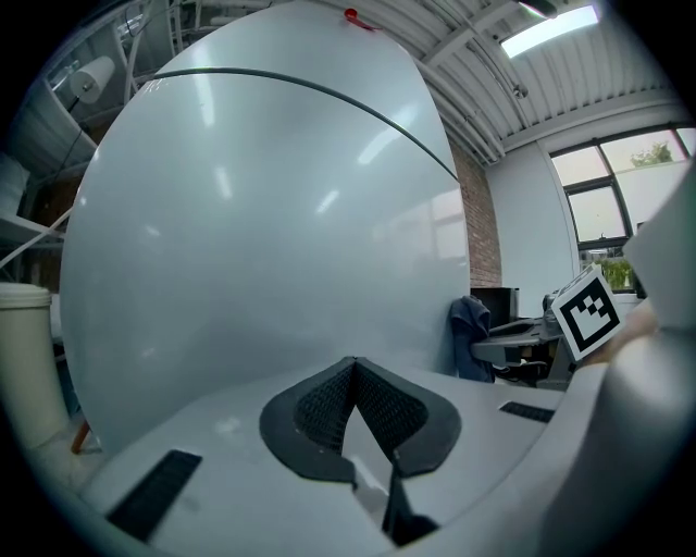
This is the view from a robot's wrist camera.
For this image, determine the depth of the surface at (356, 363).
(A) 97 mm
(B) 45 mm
(A) 97 mm
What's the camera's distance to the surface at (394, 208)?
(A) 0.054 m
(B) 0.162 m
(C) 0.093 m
(B) 0.162 m
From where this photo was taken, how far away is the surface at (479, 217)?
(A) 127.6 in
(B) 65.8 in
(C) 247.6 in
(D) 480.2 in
(B) 65.8 in
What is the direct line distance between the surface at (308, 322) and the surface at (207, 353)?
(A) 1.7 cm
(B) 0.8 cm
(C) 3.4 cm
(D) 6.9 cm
(D) 6.9 cm
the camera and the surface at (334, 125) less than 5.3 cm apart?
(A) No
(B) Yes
(A) No
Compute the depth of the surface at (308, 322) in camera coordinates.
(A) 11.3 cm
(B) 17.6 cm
(A) 11.3 cm
